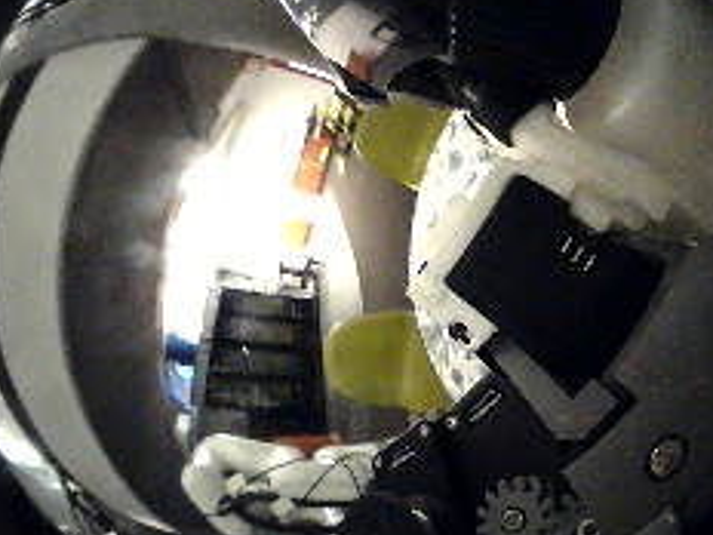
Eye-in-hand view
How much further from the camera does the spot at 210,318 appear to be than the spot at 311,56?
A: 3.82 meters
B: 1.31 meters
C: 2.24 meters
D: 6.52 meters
C

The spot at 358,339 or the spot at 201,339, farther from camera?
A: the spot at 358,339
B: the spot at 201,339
B

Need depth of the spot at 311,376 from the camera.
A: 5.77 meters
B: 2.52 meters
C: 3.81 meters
C

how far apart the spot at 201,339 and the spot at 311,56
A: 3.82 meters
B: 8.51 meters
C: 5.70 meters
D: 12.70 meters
A

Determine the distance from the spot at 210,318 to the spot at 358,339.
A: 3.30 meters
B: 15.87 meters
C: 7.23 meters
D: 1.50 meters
A

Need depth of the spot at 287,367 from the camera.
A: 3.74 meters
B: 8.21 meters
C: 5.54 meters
A

